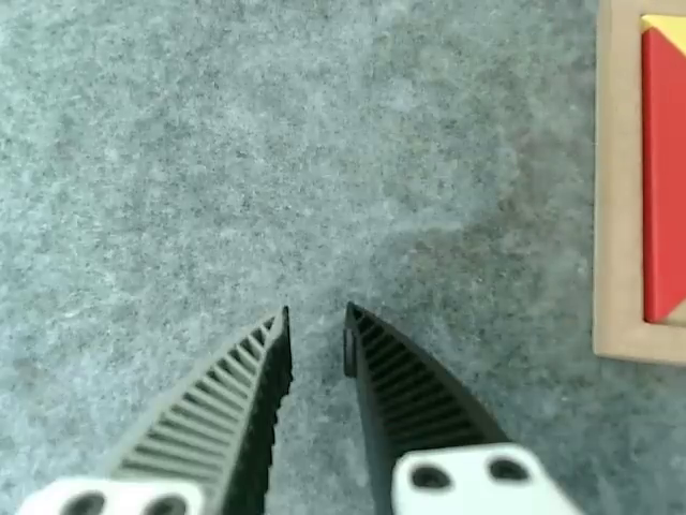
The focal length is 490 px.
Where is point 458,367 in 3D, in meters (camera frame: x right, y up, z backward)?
(0.040, -0.037, -0.154)

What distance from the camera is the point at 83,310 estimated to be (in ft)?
0.535

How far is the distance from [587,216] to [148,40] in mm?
166

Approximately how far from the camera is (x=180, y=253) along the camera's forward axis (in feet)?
0.540

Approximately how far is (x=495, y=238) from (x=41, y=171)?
0.158 metres

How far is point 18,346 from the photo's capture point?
6.38 inches

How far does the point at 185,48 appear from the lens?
179mm

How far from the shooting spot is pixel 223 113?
0.174 meters

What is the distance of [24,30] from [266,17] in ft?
0.299

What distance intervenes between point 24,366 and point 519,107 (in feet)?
0.609

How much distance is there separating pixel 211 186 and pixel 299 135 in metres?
0.035

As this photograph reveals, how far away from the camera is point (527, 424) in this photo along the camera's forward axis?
0.489 feet

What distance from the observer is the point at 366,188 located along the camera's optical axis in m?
0.168

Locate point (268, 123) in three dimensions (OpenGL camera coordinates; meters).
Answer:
(-0.022, 0.045, -0.171)

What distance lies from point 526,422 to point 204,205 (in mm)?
125

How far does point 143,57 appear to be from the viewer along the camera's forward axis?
179mm

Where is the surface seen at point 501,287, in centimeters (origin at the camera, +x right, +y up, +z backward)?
(5.4, -1.1, -15.7)

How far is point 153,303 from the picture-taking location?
163 mm
